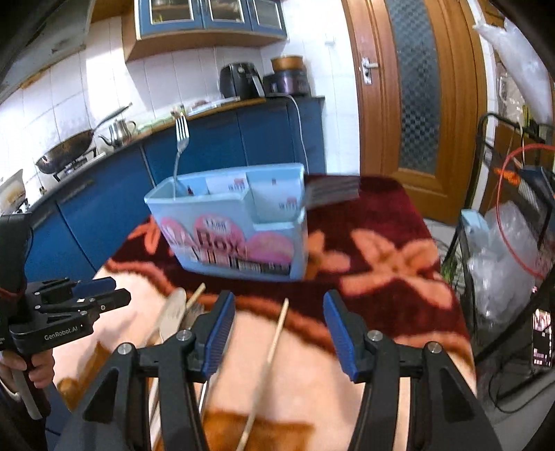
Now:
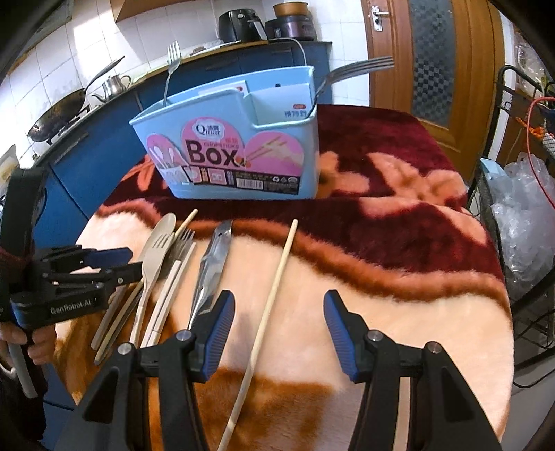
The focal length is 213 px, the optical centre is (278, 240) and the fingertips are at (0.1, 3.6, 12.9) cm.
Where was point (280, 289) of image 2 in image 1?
[275, 353]
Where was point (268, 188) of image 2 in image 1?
[264, 271]
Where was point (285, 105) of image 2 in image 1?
[279, 198]
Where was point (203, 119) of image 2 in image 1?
[212, 216]
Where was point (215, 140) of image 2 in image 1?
[222, 233]
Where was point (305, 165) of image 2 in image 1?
[295, 256]
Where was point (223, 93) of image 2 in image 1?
[230, 199]
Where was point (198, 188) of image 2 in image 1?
[205, 265]
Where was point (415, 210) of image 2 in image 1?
[387, 286]
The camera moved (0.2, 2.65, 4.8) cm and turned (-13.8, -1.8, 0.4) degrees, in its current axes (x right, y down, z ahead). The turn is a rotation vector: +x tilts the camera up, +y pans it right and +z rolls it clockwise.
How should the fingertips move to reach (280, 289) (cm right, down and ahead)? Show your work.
Match in image 1: (275, 353)
Lens distortion: too large to triangulate
Depth by eye ≈ 14.6 cm
Right of the camera = (x − centre x) × depth / focal length = (280 − 278) × 14.6 / 213 = 0.1 cm
Down from the camera = (y − centre y) × depth / focal length = (289 − 240) × 14.6 / 213 = 3.4 cm
Offset = (right, down, depth) − fingertips = (0.1, 3.4, 14.6) − (0.1, 3.6, 12.9) = (0.0, -0.2, 1.7) cm
Would closing now pinch that exact spot? no
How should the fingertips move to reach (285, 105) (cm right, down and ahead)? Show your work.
Match in image 1: (279, 198)
Lens distortion: too large to triangulate
Depth by eye ≈ 17.6 cm
Right of the camera ≈ 0.7 cm
Down from the camera ≈ -13.1 cm
Offset = (right, down, depth) − fingertips = (0.7, -13.1, 17.6) − (0.1, 3.6, 12.9) = (0.6, -16.7, 4.7) cm
Would closing now pinch that exact spot? no
